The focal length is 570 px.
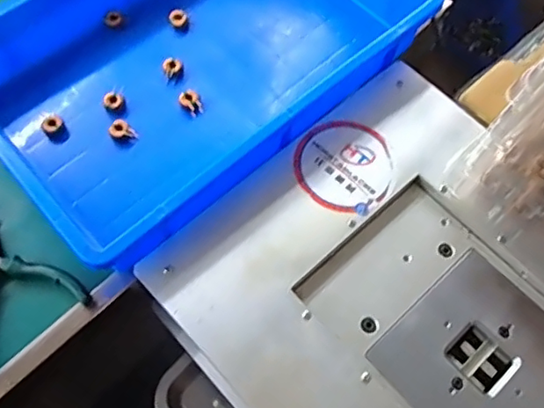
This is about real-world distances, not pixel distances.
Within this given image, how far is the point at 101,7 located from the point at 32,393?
41.4 centimetres

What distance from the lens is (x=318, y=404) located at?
45.2cm

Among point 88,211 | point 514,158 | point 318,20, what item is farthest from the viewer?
point 318,20

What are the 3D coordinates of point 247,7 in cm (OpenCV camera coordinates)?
(-2.9, -23.1, 67.6)

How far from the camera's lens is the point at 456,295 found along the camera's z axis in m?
0.513

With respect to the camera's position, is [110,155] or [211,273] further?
[110,155]

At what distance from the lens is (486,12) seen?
1535mm

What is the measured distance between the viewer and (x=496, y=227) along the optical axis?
52.1cm

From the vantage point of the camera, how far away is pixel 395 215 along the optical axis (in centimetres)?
54.2

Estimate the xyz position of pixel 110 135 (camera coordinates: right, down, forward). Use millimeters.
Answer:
(-165, -69, 582)

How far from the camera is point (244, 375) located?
461mm

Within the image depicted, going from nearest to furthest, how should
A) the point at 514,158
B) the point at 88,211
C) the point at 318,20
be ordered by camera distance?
the point at 514,158 → the point at 88,211 → the point at 318,20

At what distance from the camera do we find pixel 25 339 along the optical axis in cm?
50.0

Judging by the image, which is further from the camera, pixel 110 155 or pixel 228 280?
pixel 110 155

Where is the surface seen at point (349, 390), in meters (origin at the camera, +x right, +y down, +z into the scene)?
(0.061, 0.148, 0.458)

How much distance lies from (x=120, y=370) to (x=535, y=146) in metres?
0.471

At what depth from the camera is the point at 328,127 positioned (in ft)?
1.850

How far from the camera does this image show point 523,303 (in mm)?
514

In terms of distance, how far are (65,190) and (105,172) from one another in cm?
4.2

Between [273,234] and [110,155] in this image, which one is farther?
[110,155]

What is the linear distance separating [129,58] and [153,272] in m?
0.269

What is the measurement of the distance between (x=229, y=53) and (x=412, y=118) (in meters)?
0.221

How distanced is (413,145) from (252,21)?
24.9 centimetres
